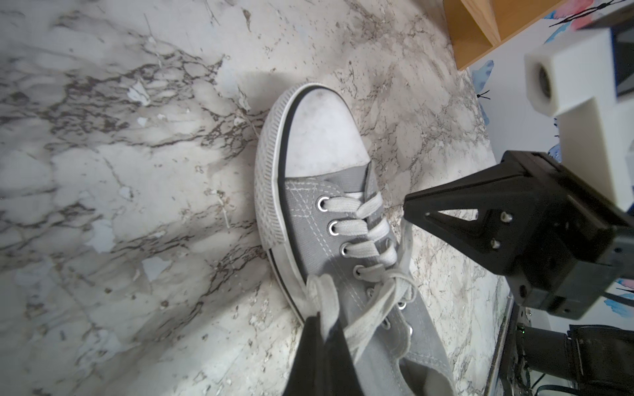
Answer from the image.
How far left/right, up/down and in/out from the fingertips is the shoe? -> Go 0.004 meters right, 0.013 meters up and 0.045 meters forward.
